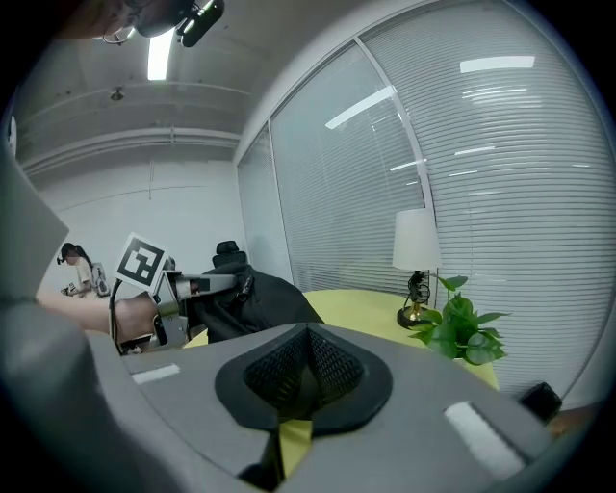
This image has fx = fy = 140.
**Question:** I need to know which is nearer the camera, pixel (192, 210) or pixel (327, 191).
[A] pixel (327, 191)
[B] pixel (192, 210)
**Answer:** [A] pixel (327, 191)

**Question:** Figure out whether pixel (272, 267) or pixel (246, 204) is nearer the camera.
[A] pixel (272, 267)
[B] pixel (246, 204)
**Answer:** [A] pixel (272, 267)

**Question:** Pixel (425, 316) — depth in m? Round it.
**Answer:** 0.3m

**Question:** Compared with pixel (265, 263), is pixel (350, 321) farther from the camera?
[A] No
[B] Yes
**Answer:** [A] No

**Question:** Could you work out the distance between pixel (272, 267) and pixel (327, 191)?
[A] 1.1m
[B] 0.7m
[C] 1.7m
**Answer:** [A] 1.1m

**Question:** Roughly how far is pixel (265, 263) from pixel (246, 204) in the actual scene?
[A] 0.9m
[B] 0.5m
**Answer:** [A] 0.9m

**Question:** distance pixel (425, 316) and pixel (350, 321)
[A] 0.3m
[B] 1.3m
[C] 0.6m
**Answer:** [A] 0.3m

